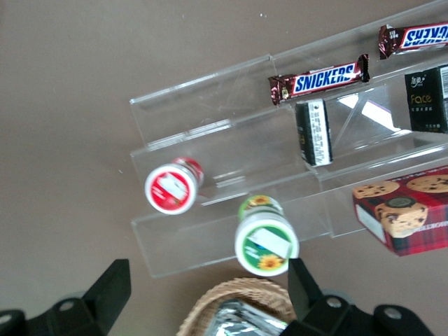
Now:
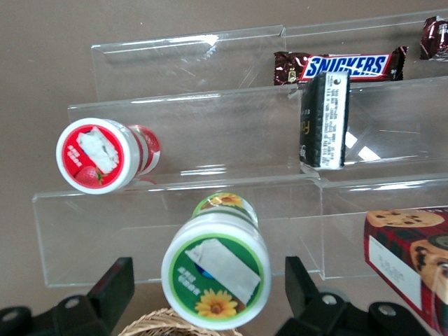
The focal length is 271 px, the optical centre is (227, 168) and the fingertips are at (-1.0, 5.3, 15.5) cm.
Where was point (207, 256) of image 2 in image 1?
[260, 237]
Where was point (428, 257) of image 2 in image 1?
[382, 214]
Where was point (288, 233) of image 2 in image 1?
[303, 213]
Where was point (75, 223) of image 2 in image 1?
[162, 234]
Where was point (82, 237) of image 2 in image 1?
[168, 242]
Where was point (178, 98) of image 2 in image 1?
[205, 131]
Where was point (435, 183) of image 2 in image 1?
[395, 160]
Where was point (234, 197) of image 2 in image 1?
[264, 197]
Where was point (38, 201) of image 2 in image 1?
[137, 224]
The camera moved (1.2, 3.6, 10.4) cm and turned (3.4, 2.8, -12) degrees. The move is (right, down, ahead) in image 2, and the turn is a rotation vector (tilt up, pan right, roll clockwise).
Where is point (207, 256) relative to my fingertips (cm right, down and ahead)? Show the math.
Same point in image 1: (260, 237)
Lens distortion: small, but there's too little parallax to triangulate reliably
Depth by eye ≈ 12.7 cm
Right of the camera = (x − centre x) × depth / focal length = (207 − 227) × 12.7 / 271 = -0.9 cm
Down from the camera = (y − centre y) × depth / focal length = (256 − 168) × 12.7 / 271 = 4.1 cm
Offset = (right, down, depth) − fingertips = (-0.9, 4.1, 12.7) − (-1.0, 5.3, 15.5) = (0.1, -1.2, -2.8) cm
Between the fingers? maybe
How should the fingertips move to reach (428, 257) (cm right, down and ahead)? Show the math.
Same point in image 1: (382, 214)
Lens distortion: small
Without the rotation = (382, 214) rotated by (-3.4, -2.8, 12) degrees = (353, 259)
Disparity in x = 353 − 428 = -75 px
Pixels from centre = 353 − 227 = 126 px
Depth = (focal length × move right − pixels from centre × move ahead) / disparity = (271 × 1.2 − 126 × 10.4) / (-75) = (325.2 − 1310.4) / (-75) = -985.2 / (-75) = 13.1 cm
Right of the camera ≈ 9.9 cm
Down from the camera ≈ 4.4 cm
Offset = (right, down, depth) − fingertips = (9.9, 4.4, 13.1) − (-1.0, 5.3, 15.5) = (10.9, -0.9, -2.4) cm
Between the fingers? no
